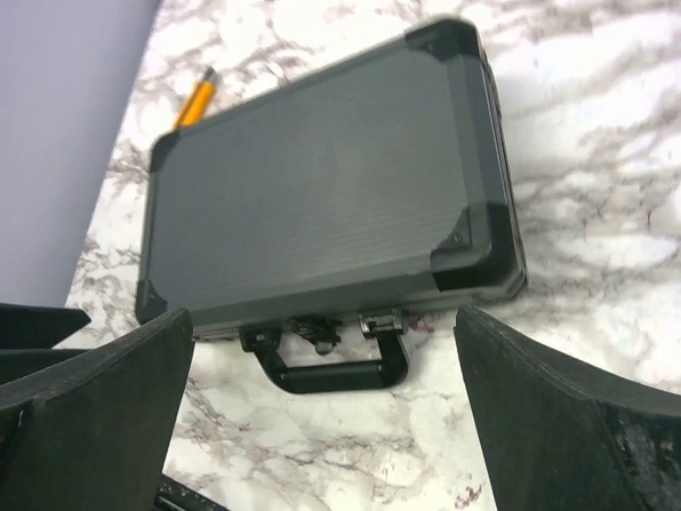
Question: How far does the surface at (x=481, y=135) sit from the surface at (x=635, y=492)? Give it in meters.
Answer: 0.261 meters

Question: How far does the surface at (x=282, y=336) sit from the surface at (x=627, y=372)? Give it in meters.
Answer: 0.290 meters

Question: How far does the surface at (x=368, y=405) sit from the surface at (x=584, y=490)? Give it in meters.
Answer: 0.327 meters

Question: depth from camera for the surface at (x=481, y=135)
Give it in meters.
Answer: 0.291 meters

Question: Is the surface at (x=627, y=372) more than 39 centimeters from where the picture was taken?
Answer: Nope

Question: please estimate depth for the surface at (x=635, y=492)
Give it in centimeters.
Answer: 6.0 centimeters

